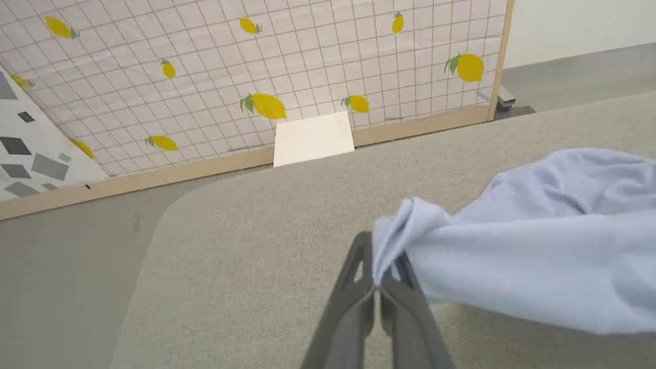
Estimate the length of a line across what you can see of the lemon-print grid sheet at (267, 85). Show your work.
Real size: about 127.0 cm
Edge pixels: (19, 85), (492, 85)
Size in pixels = 492 - 19 = 473 px
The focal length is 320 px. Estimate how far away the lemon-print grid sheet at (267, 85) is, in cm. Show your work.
Depth = focal length * real size / size in pixels = 320 * 127.0 / 473 = 85.9 cm
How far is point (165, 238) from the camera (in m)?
0.45
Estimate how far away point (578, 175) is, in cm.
37.6
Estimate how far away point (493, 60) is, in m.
0.91
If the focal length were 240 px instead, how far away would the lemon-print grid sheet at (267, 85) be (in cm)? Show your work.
Depth = focal length * real size / size in pixels = 240 * 127.0 / 473 = 64.4 cm
